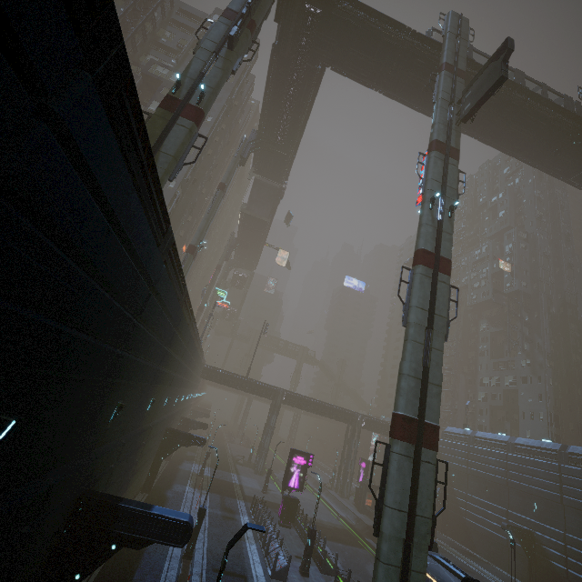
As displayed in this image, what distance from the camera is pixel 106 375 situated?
25.0 feet

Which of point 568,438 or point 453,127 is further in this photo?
point 568,438

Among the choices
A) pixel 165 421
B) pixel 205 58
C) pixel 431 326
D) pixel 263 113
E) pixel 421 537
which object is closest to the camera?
pixel 421 537

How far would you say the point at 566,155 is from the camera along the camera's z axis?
101 ft

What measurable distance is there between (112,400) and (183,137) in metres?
12.7

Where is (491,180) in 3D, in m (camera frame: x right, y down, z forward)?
(54.18, -29.85, 78.62)

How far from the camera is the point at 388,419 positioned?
62594 mm

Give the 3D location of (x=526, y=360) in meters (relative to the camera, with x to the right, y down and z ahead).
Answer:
(42.70, 12.59, 52.66)

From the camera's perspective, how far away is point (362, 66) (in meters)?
28.8

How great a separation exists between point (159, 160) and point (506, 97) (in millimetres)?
32623

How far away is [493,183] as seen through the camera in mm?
78000

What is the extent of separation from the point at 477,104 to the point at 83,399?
2574cm

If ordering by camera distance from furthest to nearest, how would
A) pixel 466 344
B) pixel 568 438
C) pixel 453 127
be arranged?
pixel 466 344
pixel 568 438
pixel 453 127

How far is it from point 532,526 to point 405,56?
4939 cm

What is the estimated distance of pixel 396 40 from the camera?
85.8 ft

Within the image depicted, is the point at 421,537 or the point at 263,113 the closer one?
the point at 421,537

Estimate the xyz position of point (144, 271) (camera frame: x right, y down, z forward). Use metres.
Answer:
(-3.89, -0.52, 7.71)

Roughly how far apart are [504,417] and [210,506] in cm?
5572

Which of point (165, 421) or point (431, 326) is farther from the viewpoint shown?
point (165, 421)

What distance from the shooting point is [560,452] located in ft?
102

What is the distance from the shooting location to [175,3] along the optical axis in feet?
150

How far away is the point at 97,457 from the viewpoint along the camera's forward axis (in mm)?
9461

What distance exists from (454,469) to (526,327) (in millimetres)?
30572
